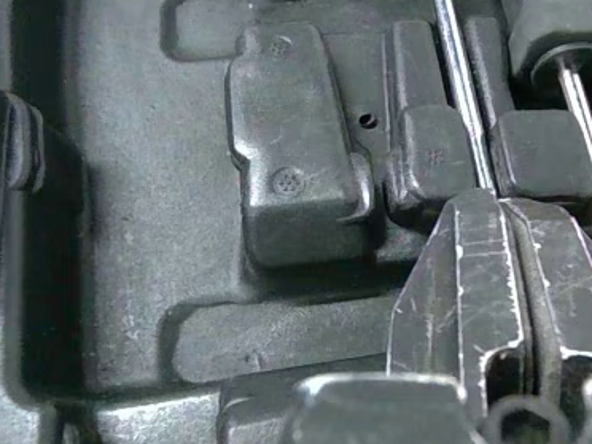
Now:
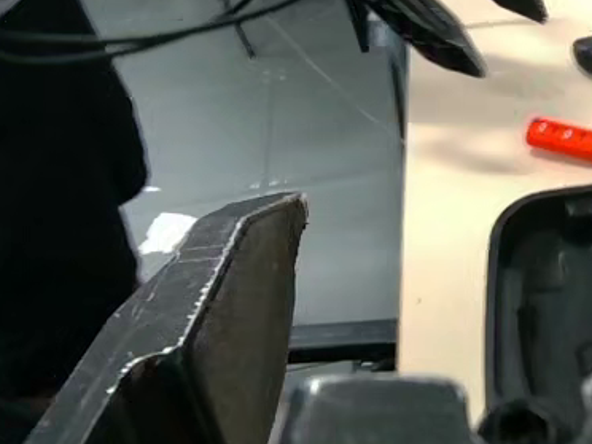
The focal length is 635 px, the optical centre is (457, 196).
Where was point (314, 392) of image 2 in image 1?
on the gripper
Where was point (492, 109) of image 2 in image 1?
out of view
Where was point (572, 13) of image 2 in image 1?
out of view
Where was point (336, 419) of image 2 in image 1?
on the gripper
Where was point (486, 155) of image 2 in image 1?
out of view
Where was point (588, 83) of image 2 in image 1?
out of view
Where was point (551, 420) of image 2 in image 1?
on the gripper
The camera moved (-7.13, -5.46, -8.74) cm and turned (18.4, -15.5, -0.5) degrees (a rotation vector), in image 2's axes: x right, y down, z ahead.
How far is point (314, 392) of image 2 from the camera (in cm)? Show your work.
Match in image 1: it moves with the camera, so can't triangulate
Depth by eye ≈ 5.2 cm
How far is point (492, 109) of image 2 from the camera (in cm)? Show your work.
Match in image 1: out of view, so can't triangulate
Depth by eye ≈ 36.3 cm
